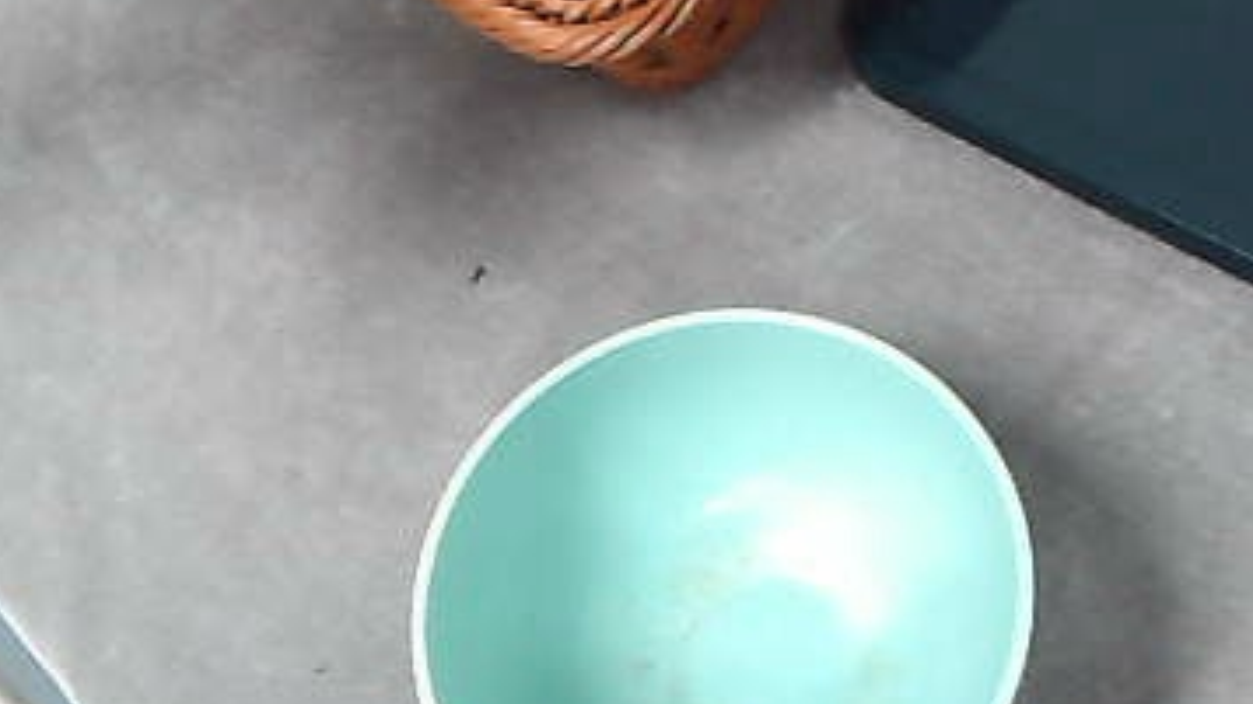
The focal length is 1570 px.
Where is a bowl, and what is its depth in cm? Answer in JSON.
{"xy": [726, 558], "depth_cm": 35.5}
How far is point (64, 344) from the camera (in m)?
0.460
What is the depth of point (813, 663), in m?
0.341
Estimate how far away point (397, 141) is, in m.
0.450
